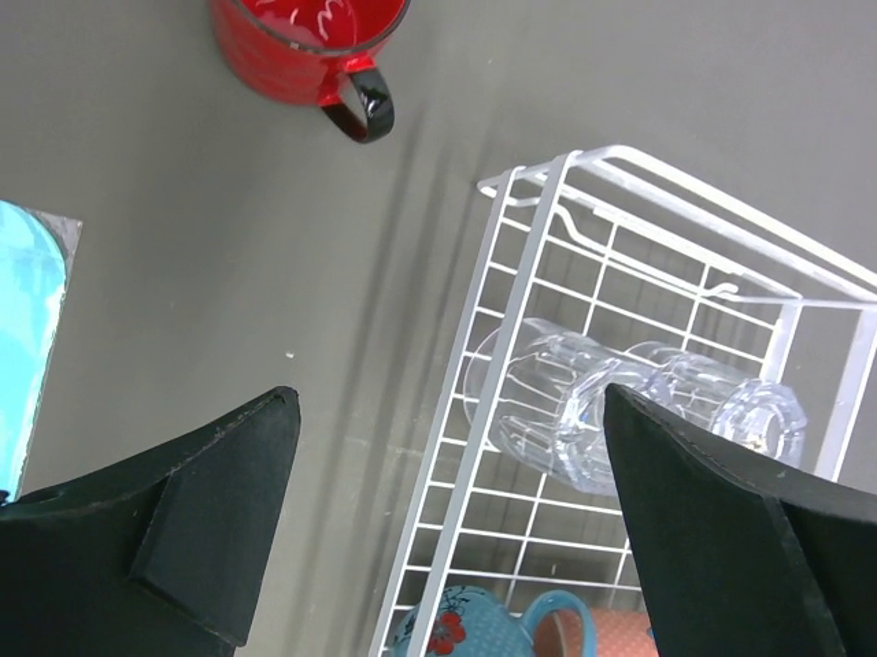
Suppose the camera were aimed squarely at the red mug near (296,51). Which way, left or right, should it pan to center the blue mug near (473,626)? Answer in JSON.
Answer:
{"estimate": "right"}
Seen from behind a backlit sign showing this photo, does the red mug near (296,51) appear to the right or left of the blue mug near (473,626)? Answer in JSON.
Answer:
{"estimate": "right"}
